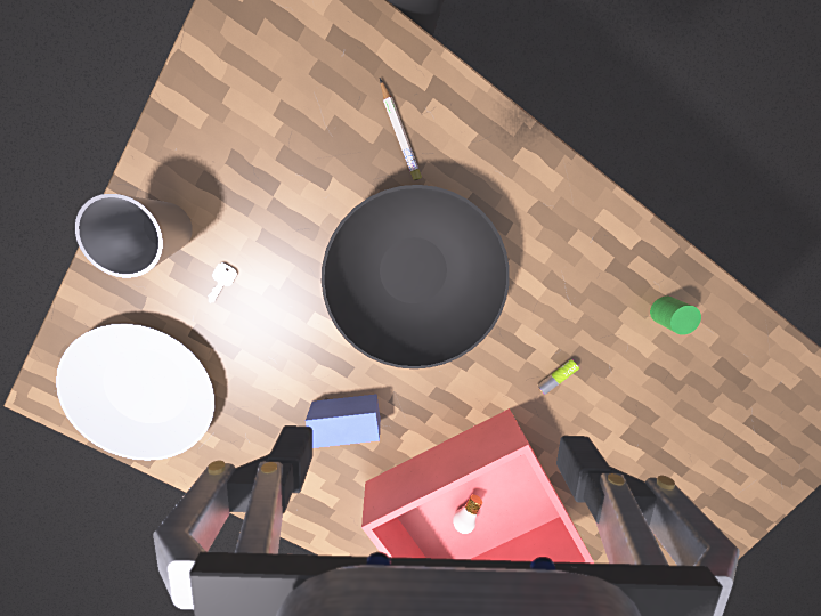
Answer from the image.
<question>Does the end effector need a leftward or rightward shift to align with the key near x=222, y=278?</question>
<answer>Left.</answer>
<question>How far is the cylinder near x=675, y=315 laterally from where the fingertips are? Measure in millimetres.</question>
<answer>Right 273 mm.</answer>
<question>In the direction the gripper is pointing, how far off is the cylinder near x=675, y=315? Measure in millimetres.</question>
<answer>About 293 mm.</answer>
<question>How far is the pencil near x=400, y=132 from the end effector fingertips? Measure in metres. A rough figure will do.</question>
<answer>About 0.34 m.</answer>
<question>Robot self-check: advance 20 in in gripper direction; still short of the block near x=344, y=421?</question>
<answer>No.</answer>
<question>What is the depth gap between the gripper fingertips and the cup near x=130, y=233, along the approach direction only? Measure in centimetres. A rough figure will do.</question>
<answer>About 29 cm.</answer>
